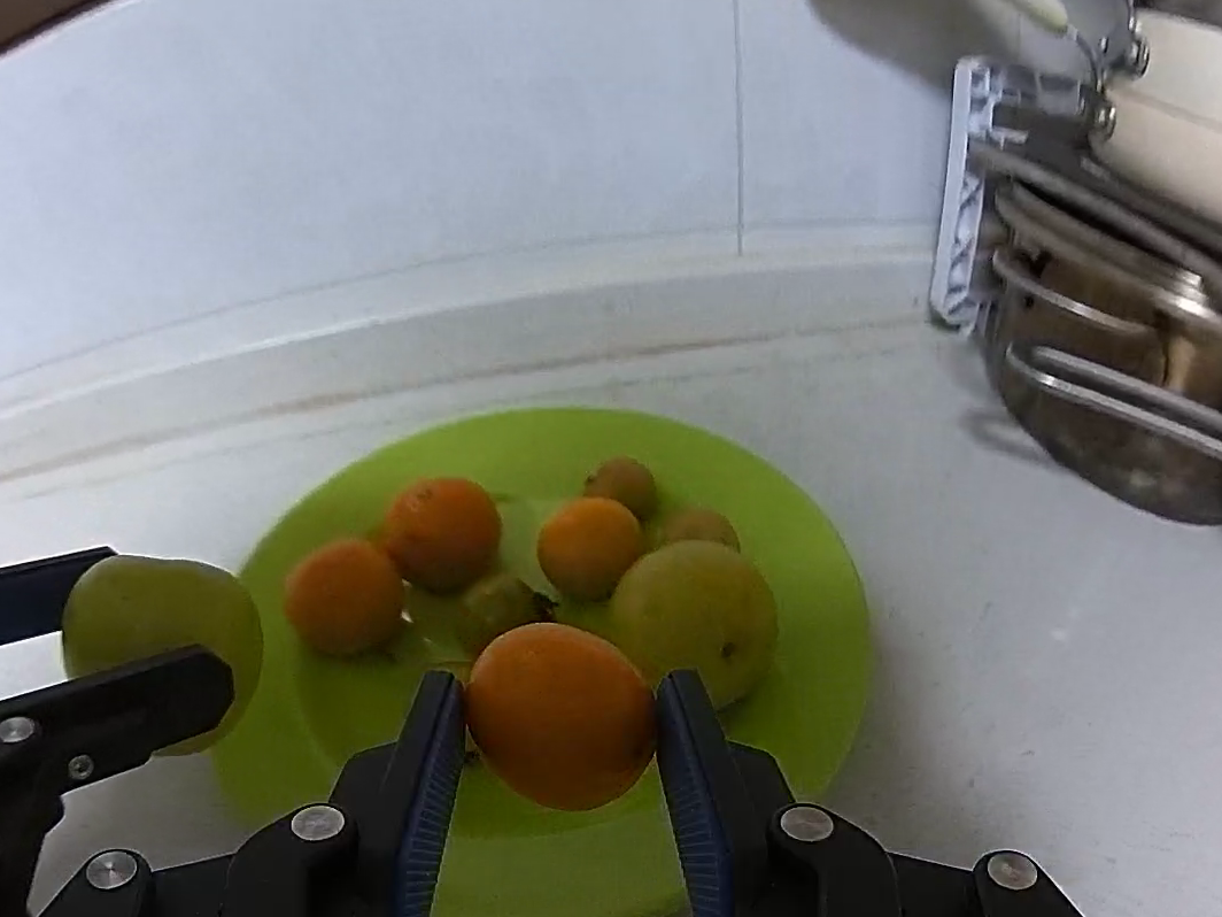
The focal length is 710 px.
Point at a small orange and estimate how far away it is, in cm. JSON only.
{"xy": [558, 711], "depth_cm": 10.9}
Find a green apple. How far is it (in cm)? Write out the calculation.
Pixel: (693, 602)
Opposite edges: (645, 556), (753, 687)
Span in the image = sqrt((753 - 645)^2 + (687 - 556)^2) = 170 px
Physical span: about 4.7 cm
Distance from the camera = focal length * physical span / span in the image = 710 * 4.7 / 170 = 19.6 cm
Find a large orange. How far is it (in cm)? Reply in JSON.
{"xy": [443, 524], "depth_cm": 23.3}
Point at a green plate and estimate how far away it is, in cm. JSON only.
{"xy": [526, 872], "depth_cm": 16.0}
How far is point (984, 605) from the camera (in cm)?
22.4
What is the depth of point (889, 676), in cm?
20.8
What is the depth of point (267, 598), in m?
0.238
